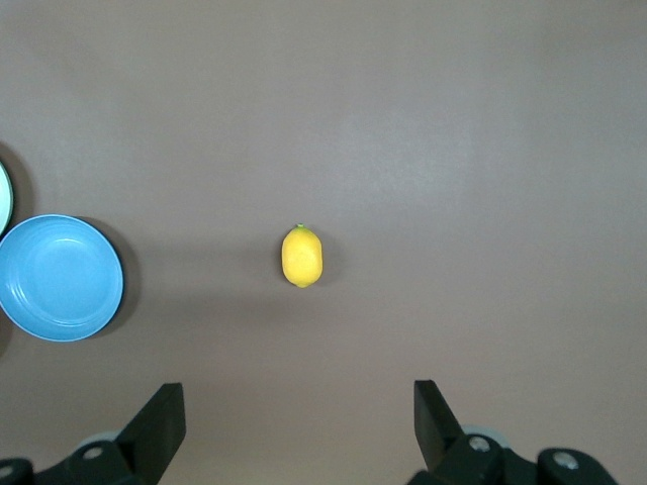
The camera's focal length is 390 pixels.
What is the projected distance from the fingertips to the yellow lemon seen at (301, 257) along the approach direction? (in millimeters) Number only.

381

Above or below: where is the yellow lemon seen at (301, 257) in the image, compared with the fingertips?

Above.

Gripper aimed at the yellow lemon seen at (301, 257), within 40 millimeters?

Yes.

